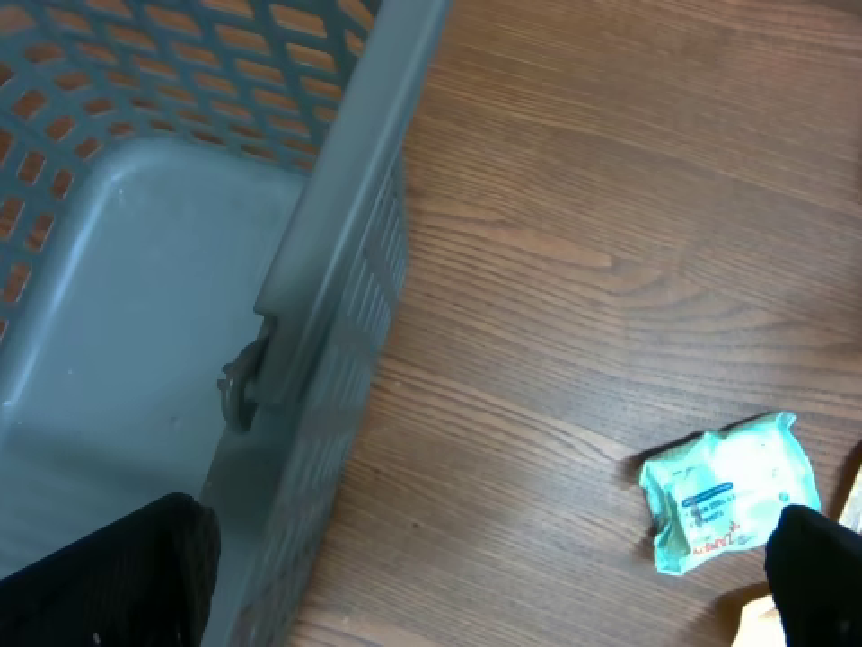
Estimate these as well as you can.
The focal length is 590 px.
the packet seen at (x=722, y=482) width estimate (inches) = 4.1
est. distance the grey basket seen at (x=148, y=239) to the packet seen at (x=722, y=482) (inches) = 16.2
